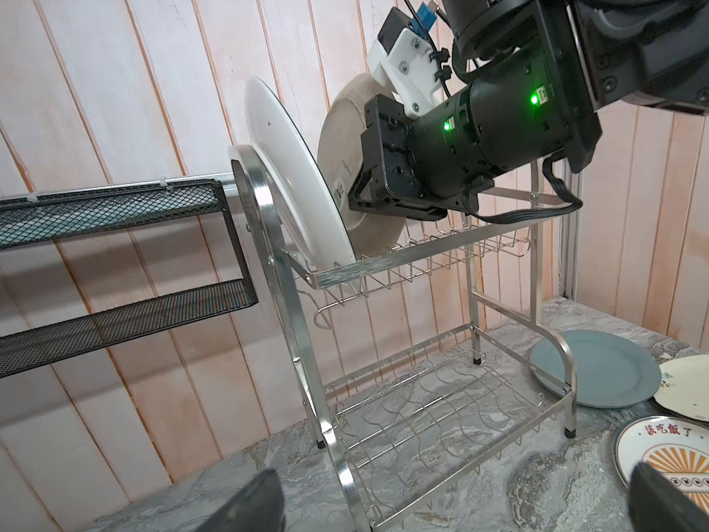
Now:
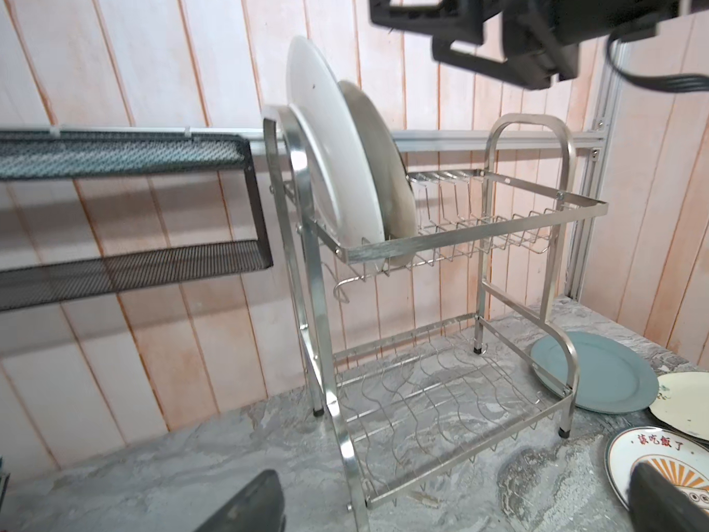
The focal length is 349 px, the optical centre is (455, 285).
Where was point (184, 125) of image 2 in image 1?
[160, 177]
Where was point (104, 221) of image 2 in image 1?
[89, 279]
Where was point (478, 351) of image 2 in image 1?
[477, 362]
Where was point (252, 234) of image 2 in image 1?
[237, 274]
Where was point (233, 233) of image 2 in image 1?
[219, 276]
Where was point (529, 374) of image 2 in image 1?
[530, 378]
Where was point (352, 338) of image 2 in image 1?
[349, 364]
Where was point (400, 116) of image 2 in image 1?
hidden
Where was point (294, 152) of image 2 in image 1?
[258, 188]
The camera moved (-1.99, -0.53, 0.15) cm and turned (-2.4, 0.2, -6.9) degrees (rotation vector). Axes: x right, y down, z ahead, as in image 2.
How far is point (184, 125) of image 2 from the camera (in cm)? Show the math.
In image 1: (160, 177)
Lens distortion: small, but non-square pixels can throw off triangulation
Depth: about 43.7 cm
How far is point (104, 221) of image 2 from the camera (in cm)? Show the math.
In image 1: (89, 279)
Lens distortion: small
Corrected for the turn = (89, 279) rotated by (2.4, -0.2, 6.9) degrees = (89, 220)
Shift in x = 89 - 104 = -15 px
Pixels from centre = 89 - 455 = -366 px
Depth = (focal length * move right - pixels from centre * move ahead) / shift = (349 * (-1.99) - (-366) * 0.15) / (-15) = (-694.51 - (-54.9)) / (-15) = -639.61 / (-15) = 42.6 cm
